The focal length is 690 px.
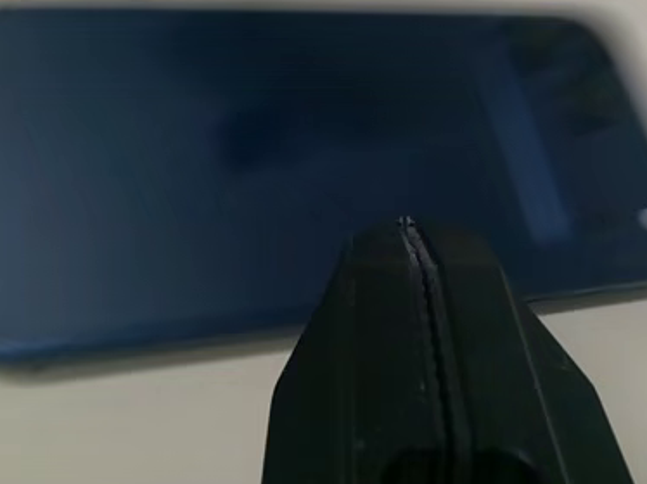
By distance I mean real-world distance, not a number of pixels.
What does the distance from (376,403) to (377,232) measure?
30mm

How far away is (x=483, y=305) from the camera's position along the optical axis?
71 mm

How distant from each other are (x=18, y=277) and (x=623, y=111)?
140mm

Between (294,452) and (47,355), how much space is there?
0.215ft

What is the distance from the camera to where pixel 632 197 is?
0.509 feet

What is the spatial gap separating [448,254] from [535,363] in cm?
1.7

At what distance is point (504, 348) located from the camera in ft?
0.22

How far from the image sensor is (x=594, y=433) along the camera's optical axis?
2.42 inches

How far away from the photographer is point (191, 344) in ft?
0.38

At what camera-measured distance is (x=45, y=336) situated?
0.364 ft

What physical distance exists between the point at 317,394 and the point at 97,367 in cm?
6.3

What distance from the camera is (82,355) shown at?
0.369ft

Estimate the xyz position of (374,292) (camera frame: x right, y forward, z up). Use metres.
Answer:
(0.005, 0.072, -0.005)

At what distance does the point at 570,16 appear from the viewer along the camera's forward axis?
0.567 ft

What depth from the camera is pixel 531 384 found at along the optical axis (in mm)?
64

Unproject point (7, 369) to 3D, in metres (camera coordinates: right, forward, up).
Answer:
(-0.050, 0.112, -0.020)

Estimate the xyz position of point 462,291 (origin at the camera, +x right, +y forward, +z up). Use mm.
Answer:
(15, 72, -5)
